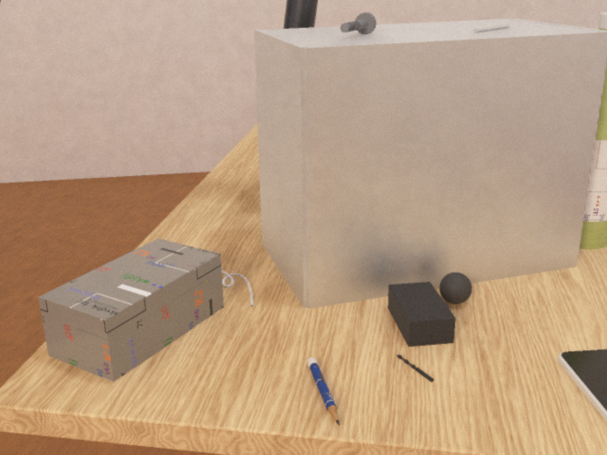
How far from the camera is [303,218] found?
0.74 m

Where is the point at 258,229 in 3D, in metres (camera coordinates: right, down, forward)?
(-0.066, 0.003, 1.006)

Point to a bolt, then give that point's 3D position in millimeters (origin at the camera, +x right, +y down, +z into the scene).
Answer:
[360,24], at (63, -224, 757)

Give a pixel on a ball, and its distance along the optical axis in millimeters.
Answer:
(455, 288), 764 millimeters

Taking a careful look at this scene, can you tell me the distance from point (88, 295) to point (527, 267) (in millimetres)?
523

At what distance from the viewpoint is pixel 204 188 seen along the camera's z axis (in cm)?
119.2

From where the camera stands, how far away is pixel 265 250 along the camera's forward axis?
3.065ft

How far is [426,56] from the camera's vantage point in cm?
71.3

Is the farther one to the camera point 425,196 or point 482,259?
point 482,259

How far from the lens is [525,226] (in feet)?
2.71

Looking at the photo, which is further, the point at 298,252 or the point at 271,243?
the point at 271,243

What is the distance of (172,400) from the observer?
2.029 feet

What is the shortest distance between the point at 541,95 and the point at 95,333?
540mm

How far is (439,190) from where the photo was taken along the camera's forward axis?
77.4 centimetres

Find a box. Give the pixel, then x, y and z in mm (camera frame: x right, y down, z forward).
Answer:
[131,307], at (-163, 76, 647)

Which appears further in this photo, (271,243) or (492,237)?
(271,243)

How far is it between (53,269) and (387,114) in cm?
215.7

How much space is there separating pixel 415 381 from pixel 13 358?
66.51 inches

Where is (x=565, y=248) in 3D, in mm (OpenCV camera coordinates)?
(327, 26, 858)

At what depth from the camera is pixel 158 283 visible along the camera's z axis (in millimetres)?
687
